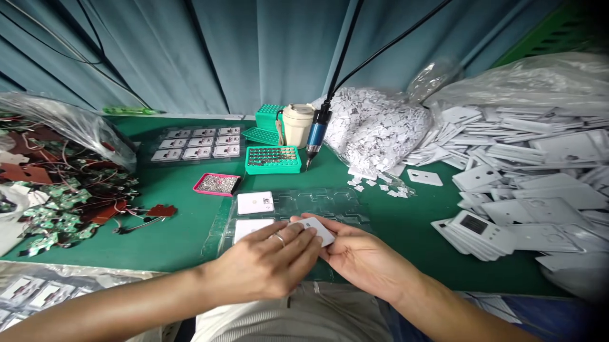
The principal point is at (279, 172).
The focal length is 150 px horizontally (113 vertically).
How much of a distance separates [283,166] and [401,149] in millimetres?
291

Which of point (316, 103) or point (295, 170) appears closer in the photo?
point (295, 170)

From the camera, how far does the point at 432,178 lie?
0.378 m

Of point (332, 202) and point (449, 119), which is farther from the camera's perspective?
point (449, 119)

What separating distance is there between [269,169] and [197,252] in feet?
0.810

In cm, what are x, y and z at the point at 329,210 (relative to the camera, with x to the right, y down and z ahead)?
(10.1, 10.4, 30.6)

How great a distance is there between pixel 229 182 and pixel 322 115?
0.892 ft

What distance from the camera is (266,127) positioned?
520 millimetres

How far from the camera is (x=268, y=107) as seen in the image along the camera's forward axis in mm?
504

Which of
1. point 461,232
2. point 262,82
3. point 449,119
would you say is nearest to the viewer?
point 461,232

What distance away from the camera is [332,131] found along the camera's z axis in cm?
40.5

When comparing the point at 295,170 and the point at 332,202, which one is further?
the point at 295,170

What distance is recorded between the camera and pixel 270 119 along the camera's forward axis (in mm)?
488

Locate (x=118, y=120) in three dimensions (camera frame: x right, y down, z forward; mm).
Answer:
(-646, -275, 601)

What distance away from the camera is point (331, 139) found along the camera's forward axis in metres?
0.417

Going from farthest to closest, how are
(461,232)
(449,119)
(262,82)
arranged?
(262,82)
(449,119)
(461,232)

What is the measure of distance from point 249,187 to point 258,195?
0.196 feet

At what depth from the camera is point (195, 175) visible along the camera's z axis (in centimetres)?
38.1

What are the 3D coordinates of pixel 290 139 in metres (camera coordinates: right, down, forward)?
(0.031, -0.122, 0.426)

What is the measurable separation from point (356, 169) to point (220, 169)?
352 millimetres

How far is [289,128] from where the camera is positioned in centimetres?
39.5

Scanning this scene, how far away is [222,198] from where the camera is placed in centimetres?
33.8

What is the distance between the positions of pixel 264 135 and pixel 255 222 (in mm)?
363
